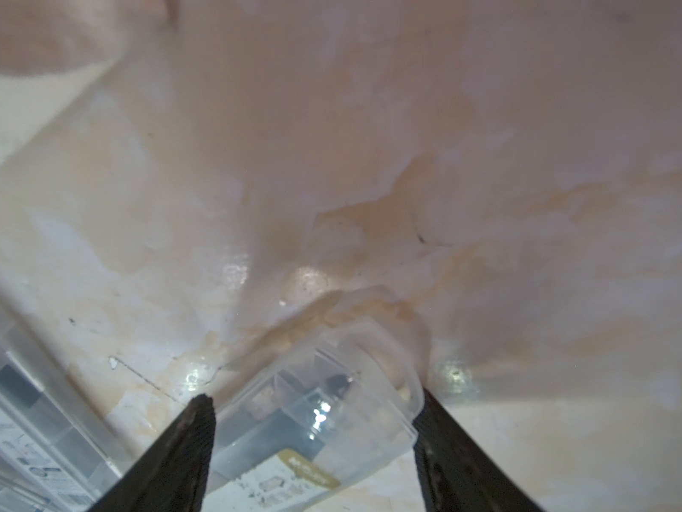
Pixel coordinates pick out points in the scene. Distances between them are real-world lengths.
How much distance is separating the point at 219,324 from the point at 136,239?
0.035 m

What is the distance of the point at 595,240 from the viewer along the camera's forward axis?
0.071m

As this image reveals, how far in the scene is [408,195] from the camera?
6.9cm

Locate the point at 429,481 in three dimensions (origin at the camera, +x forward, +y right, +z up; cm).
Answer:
(8.7, 2.5, -6.1)

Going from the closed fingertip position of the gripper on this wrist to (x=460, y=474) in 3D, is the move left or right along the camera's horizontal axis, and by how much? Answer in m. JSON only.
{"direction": "right", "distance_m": 0.036}

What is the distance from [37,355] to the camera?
0.349 feet

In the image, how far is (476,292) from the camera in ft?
0.261

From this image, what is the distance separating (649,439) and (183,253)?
0.151 metres

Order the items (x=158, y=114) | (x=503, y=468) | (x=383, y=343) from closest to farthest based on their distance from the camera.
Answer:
1. (x=158, y=114)
2. (x=383, y=343)
3. (x=503, y=468)

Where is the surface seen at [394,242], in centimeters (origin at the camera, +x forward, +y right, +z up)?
(7.5, 1.3, 0.3)

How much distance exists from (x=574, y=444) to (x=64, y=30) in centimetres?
17.7

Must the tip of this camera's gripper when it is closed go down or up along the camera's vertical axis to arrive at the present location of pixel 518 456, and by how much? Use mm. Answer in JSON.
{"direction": "down", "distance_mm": 17}

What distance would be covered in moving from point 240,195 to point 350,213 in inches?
1.11

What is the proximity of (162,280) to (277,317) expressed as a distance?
0.125 feet

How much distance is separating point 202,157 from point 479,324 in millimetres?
84

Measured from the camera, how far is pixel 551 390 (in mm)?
94

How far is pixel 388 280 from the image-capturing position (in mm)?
80

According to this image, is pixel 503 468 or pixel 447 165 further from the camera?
pixel 503 468

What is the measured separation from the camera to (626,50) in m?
0.055

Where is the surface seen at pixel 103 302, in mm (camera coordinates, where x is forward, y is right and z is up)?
(93, -83, -15)

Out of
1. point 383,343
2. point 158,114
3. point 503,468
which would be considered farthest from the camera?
point 503,468

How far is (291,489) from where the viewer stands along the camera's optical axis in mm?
94

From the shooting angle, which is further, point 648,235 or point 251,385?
point 251,385

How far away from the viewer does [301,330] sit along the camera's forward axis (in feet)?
0.297

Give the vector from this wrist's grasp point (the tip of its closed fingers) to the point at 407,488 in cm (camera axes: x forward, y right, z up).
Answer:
(3.0, 3.6, -4.2)

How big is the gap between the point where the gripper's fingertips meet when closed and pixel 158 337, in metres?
0.061

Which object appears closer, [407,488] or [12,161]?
[12,161]
